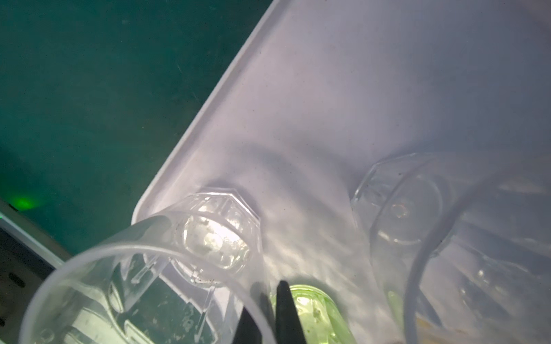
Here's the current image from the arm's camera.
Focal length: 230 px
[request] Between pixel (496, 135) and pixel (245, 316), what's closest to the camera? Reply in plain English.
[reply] Looks like pixel (245, 316).
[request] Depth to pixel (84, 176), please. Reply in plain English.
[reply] Approximately 0.164 m.
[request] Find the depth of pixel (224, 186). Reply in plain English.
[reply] Maybe 0.155 m.
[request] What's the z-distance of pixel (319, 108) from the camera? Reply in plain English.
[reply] Depth: 0.145 m.
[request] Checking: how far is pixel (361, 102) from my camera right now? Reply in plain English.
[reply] Estimated at 0.144 m.
